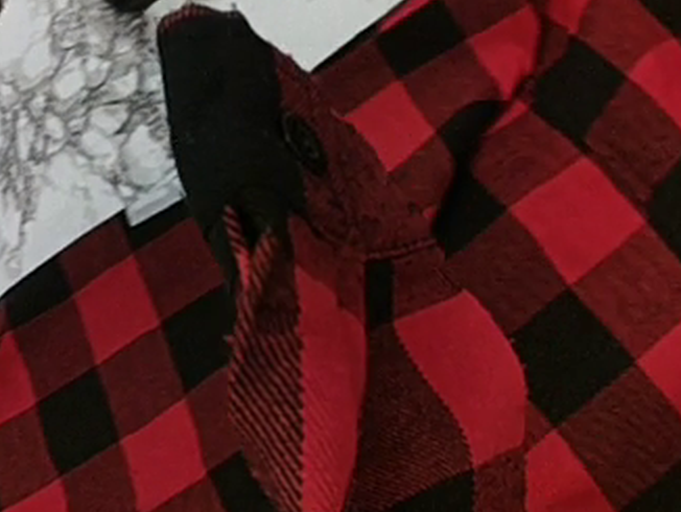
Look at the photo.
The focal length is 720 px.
Measured from the camera, point column 573, row 274 is twenty-seven centimetres away.
When point column 395, row 21 and point column 527, row 304 are compared by camera distance, the farther is point column 395, row 21.
Relative to the camera, point column 619, row 343 sits at a depth of twenty-five centimetres.
Measured in 3D, the distance from point column 619, row 343 to point column 527, row 304 is four centimetres.
Seen from the camera, point column 132, row 356 lies at a depth of thirty centimetres.
Relative to the camera, point column 49, row 368 sits at a depth of thirty-one centimetres.
The distance from the camera to point column 109, row 291 is thirty-two centimetres.
